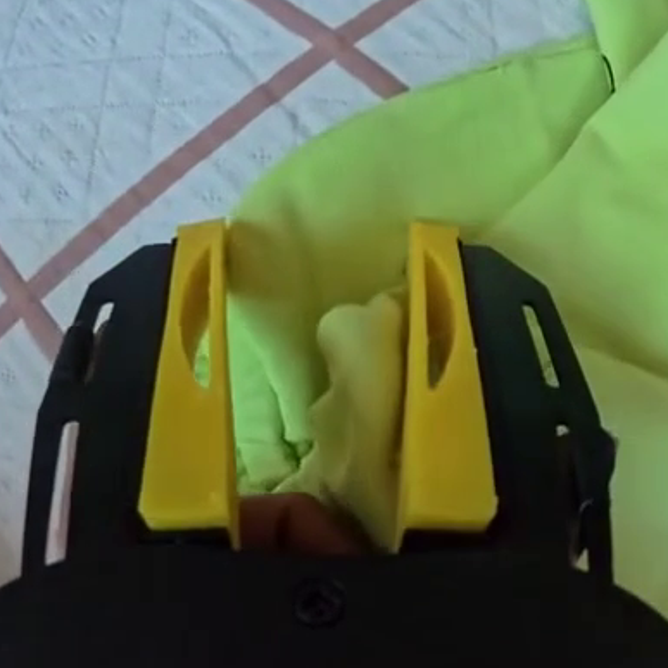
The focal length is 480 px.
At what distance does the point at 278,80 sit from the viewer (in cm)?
22.8

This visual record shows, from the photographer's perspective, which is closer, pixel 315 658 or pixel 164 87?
pixel 315 658

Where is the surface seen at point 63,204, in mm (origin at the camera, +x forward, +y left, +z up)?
(226, 145, 65)

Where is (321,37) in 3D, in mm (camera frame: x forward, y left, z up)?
(229, 5, 159)

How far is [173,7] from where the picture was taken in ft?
0.75

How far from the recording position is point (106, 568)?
2.15 inches

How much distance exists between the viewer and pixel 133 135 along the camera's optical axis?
0.744ft

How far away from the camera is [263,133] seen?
22.8 centimetres

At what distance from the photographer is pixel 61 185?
0.742 ft

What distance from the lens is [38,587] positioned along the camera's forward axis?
5.2cm

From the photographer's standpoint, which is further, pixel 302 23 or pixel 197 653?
pixel 302 23

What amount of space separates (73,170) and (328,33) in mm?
161

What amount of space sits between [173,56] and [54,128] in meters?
0.08

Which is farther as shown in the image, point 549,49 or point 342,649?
point 549,49

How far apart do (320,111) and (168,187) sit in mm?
88

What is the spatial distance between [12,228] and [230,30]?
16.7 cm

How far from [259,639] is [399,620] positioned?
1.6 centimetres

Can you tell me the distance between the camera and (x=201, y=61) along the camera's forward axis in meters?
0.23

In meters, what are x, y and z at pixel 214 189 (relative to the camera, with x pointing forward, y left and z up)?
(0.226, 0.059, 0.071)

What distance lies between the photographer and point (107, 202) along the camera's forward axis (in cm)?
22.7

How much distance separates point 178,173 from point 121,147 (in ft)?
0.12
